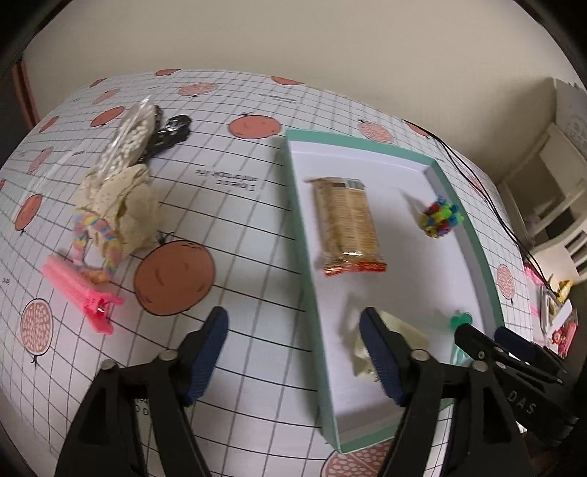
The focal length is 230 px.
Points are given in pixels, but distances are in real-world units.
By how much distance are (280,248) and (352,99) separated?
1.239 ft

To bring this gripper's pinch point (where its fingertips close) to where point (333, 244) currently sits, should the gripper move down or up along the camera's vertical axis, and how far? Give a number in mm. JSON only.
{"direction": "up", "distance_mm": 42}

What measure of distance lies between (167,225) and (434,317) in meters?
0.26

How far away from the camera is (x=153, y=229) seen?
0.519 feet

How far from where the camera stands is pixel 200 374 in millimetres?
71

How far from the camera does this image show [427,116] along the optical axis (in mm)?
375

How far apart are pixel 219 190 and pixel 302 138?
0.359 ft

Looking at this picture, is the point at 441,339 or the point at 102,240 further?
the point at 441,339

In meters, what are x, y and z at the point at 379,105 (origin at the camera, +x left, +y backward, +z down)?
(-0.189, -0.389, -0.320)

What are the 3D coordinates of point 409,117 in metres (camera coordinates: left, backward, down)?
(-0.264, -0.393, -0.307)

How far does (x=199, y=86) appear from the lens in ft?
1.00

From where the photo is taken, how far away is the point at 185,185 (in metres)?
0.20

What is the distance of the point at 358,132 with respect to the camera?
11.92 inches

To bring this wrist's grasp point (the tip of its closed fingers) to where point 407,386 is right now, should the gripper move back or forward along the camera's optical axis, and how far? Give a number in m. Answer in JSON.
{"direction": "back", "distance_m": 0.070}

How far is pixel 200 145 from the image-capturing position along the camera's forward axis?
229 mm

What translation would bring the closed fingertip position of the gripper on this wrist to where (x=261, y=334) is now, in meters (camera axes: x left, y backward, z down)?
(0.022, -0.023, 0.024)

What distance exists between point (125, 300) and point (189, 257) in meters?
0.07

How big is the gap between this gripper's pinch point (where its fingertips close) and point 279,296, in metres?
0.04

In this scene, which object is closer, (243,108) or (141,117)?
(141,117)

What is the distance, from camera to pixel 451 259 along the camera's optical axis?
222 millimetres

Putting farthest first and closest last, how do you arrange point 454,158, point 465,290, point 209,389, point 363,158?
point 454,158
point 363,158
point 465,290
point 209,389

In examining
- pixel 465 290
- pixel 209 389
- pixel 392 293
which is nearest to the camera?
pixel 209 389

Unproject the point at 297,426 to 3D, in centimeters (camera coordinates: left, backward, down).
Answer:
(-0.3, -12.6, 12.4)

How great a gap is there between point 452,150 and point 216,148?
48.9 centimetres

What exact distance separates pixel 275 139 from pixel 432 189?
0.23 m

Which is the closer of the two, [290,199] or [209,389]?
[209,389]

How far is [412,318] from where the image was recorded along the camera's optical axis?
0.18 meters
